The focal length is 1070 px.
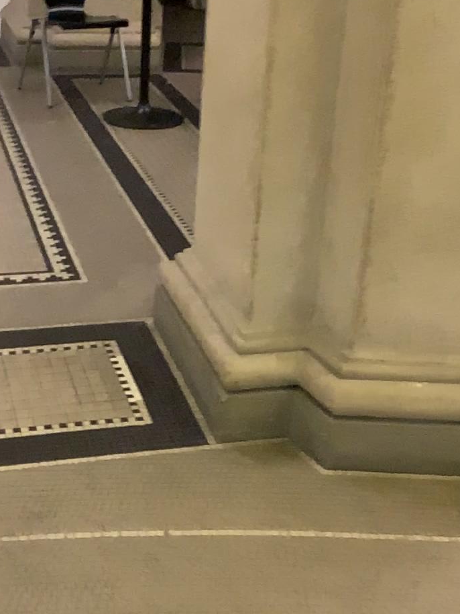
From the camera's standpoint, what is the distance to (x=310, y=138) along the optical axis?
2.59 meters

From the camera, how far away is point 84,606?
215 centimetres

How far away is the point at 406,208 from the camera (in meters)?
2.49

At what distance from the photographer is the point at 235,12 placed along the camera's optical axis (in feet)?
8.29

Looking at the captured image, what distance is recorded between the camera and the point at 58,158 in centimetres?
481

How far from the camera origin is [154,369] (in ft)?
10.0

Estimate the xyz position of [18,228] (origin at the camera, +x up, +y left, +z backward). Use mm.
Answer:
(292, 791, -3963)

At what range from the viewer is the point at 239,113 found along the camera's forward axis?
2.59m

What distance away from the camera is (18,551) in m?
2.29

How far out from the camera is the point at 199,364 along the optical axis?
2.95 metres

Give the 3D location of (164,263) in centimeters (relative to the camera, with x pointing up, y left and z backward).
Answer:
(14, 21, -341)

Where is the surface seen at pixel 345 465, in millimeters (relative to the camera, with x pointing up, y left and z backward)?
(-388, -283, -2700)

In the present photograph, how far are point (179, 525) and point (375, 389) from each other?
0.58 m
